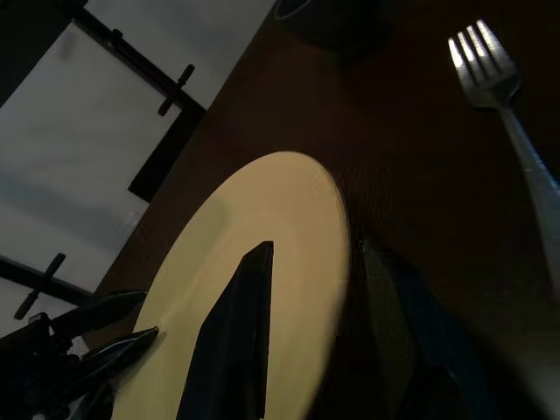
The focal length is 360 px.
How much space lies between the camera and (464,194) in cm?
14.5

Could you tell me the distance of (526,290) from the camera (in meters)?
0.112

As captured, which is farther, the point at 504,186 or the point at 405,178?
the point at 405,178

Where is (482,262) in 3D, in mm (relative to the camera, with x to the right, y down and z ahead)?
(73, 20, 126)

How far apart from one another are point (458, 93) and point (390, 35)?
104mm

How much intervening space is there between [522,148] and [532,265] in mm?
48

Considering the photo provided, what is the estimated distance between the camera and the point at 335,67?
0.293 m

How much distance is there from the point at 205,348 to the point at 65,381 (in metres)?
0.237

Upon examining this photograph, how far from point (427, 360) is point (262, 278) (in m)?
0.040

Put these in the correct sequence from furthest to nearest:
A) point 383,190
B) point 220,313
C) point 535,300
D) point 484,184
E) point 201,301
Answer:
1. point 201,301
2. point 383,190
3. point 484,184
4. point 535,300
5. point 220,313

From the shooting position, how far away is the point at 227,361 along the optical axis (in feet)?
0.214

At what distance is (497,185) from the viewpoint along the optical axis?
0.136m

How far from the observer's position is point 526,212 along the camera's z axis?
124 mm

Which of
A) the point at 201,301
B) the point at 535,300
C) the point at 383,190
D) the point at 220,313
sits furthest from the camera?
the point at 201,301

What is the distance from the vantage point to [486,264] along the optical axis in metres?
0.125

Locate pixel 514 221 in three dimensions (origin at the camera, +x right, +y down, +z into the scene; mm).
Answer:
(83, 6, 125)

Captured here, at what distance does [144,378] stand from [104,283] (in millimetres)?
291

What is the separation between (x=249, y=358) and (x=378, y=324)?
36mm

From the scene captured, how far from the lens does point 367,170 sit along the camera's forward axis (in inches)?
7.82

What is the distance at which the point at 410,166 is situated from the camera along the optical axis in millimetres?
175

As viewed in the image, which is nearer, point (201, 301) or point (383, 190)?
point (383, 190)

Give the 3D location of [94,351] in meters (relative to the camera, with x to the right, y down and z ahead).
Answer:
(-0.138, 0.107, 0.259)
